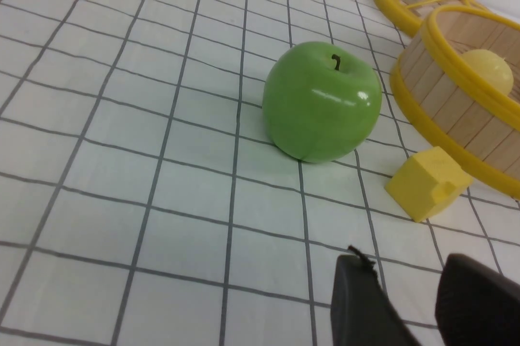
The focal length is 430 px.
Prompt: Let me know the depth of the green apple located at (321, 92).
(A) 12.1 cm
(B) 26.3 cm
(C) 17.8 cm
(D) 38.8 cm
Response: (B) 26.3 cm

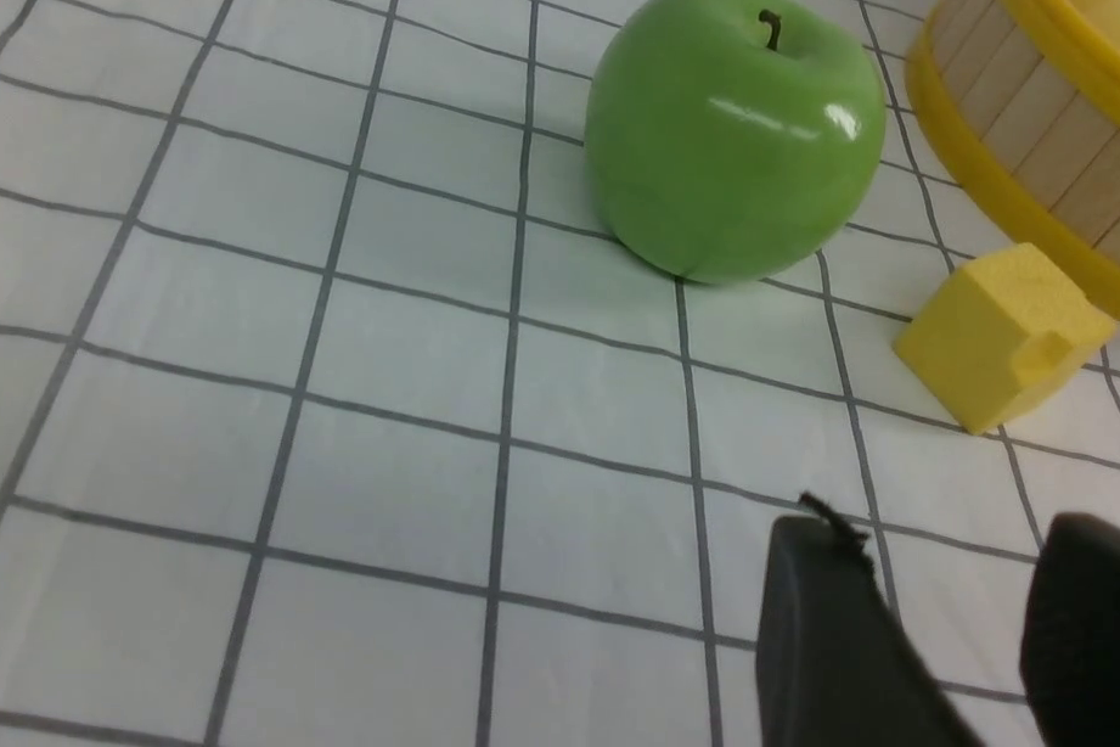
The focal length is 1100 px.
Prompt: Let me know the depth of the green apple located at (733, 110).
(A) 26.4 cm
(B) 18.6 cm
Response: (A) 26.4 cm

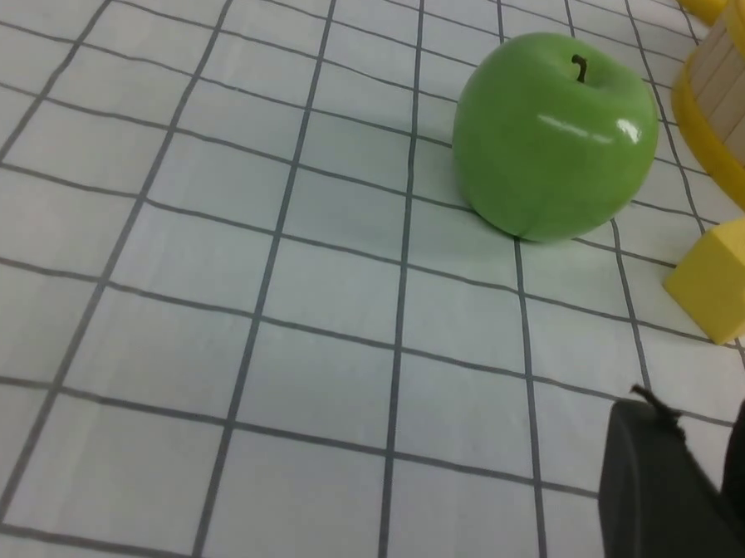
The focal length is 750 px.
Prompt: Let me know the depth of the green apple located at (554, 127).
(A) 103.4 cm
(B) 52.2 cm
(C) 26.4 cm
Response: (C) 26.4 cm

